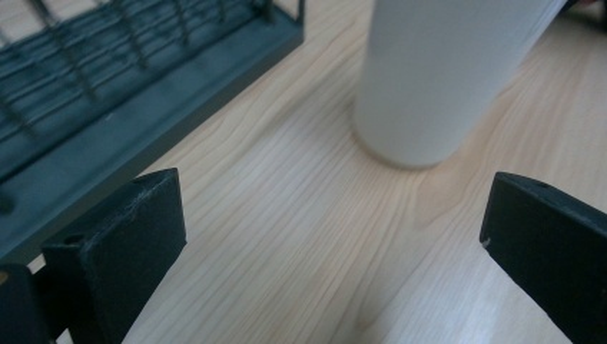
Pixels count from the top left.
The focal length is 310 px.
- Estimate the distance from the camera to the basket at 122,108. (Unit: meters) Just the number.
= 0.172
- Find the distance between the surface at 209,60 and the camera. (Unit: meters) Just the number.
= 0.199
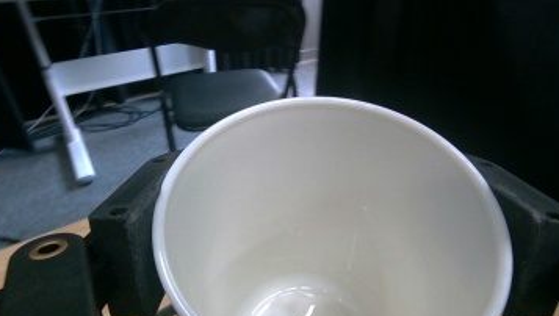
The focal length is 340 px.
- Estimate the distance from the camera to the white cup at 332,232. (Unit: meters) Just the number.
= 0.111
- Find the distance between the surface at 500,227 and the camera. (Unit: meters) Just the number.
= 0.069
